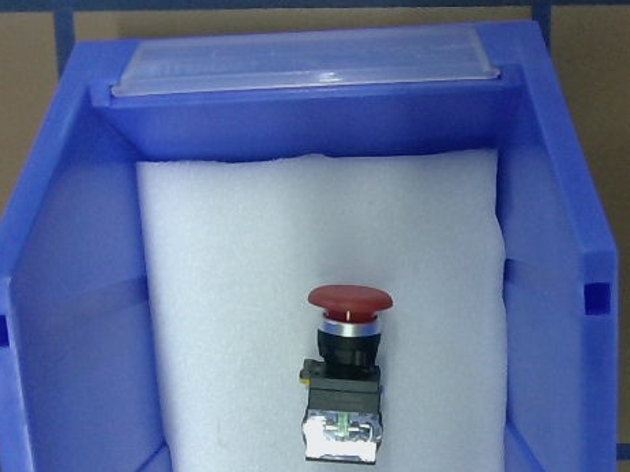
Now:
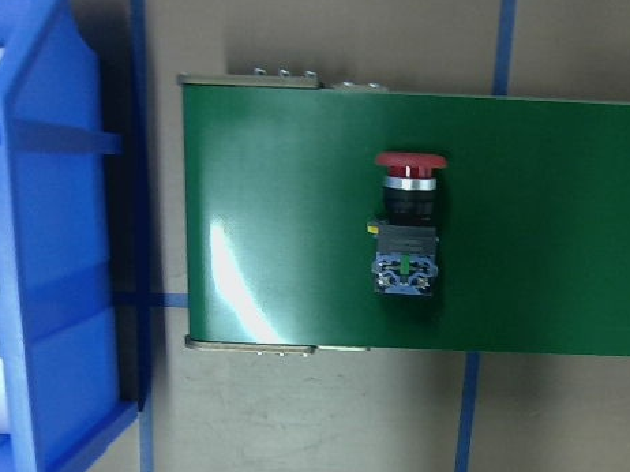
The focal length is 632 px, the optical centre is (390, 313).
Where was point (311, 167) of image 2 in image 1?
out of view
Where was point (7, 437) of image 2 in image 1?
out of view
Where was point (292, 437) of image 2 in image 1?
out of view
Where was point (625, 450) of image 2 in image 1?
out of view
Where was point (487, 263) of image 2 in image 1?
out of view
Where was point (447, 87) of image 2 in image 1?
out of view
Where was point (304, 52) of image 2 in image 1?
out of view
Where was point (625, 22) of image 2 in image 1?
out of view
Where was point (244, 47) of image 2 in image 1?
out of view
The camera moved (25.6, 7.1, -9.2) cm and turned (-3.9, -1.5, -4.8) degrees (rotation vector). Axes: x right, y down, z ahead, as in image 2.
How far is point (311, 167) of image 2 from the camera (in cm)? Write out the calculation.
In image 1: out of view, so can't triangulate
Depth by eye ≈ 36.5 cm
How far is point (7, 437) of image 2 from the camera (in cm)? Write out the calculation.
In image 1: out of view, so can't triangulate
Depth by eye ≈ 44.3 cm
